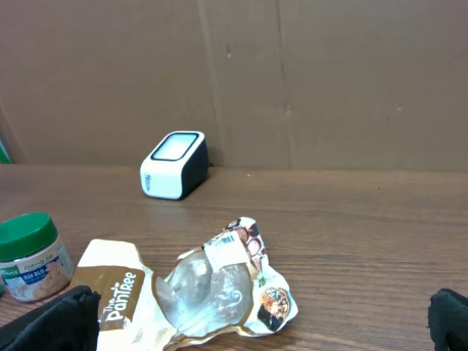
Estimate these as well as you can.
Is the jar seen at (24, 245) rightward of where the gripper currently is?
no

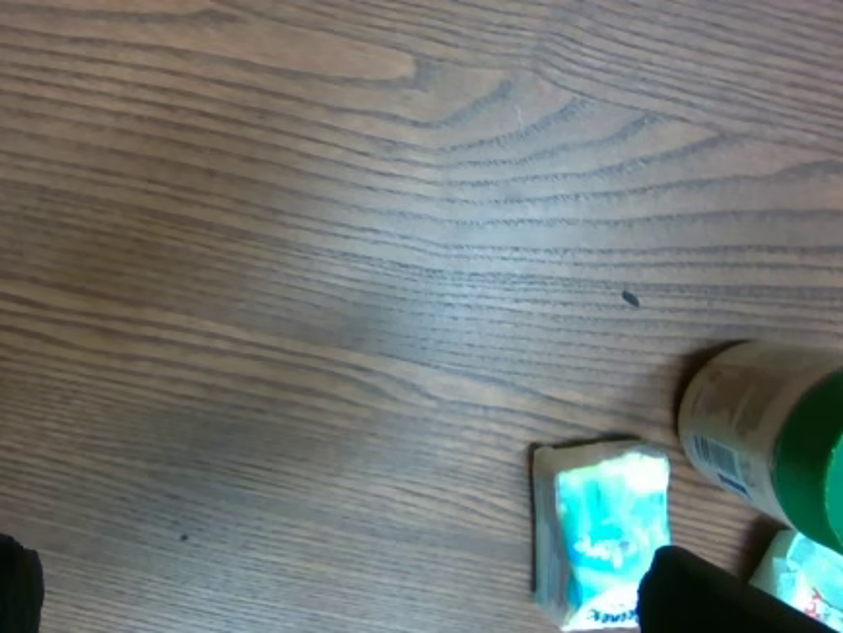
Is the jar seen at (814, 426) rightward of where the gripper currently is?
yes

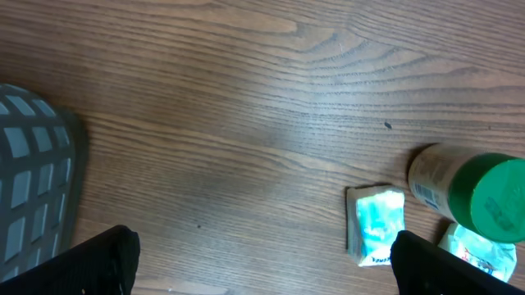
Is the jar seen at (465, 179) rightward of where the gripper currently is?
yes

